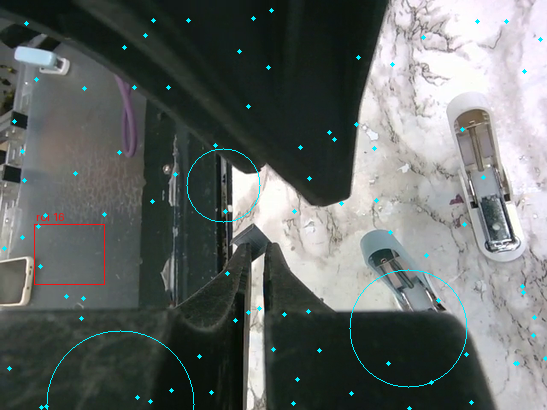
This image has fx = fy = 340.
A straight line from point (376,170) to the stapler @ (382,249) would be 10 centimeters long.
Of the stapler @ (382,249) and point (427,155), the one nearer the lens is the stapler @ (382,249).
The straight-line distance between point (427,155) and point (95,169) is 47 centimeters.
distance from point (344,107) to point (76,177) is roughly 57 centimeters
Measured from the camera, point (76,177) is 54 centimeters away.
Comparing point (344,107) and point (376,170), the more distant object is point (376,170).
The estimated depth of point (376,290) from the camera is 26 centimeters.
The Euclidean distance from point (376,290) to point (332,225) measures 7 centimeters.
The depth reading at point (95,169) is 51 centimeters.
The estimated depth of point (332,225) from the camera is 29 centimeters.
